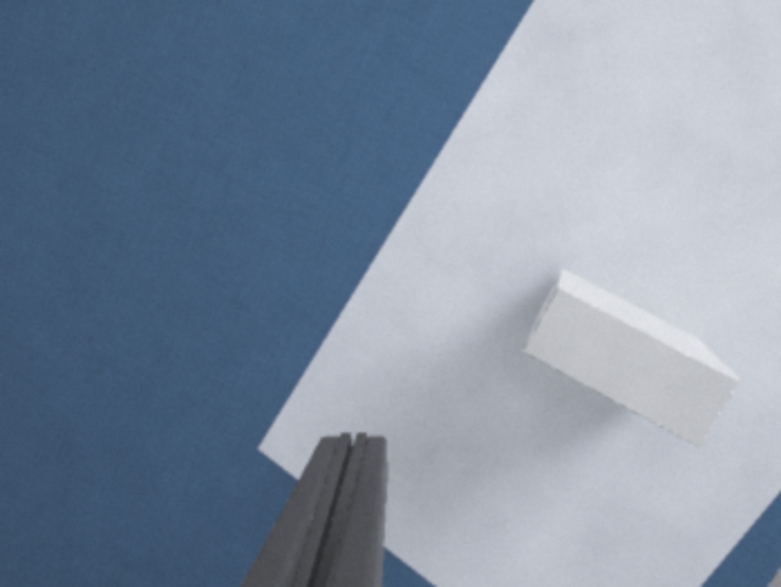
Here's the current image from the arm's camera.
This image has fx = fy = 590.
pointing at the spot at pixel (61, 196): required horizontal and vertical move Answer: Left: 0.268 m, up: 0.001 m.
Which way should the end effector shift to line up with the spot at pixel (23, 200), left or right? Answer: Left.
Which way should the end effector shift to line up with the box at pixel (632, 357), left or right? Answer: Right.
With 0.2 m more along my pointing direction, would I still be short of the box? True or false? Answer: False.
